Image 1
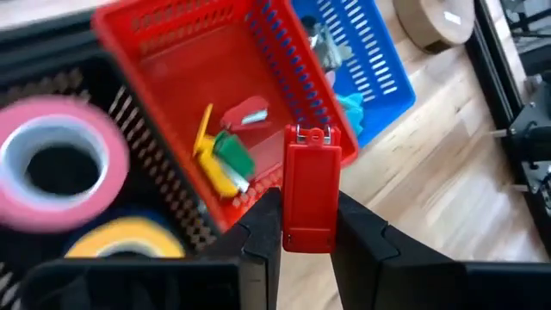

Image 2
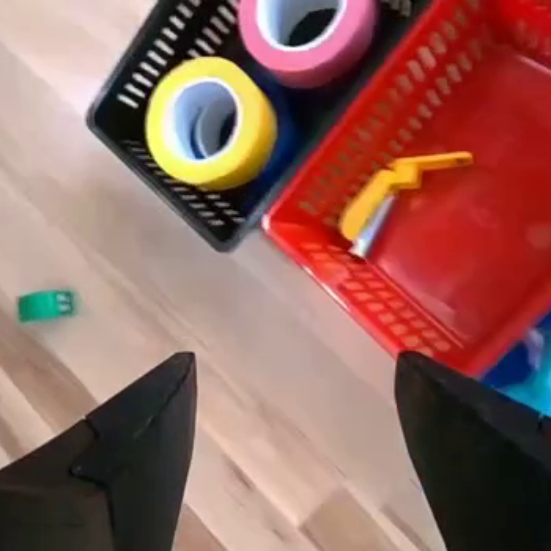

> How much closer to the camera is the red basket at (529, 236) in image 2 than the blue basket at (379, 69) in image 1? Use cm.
4.4 centimeters
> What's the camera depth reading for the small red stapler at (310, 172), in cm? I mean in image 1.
8.6 centimeters
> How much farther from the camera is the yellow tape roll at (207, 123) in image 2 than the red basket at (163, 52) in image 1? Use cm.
6.6 centimeters
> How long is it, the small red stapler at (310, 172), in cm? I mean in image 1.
4.0 centimeters
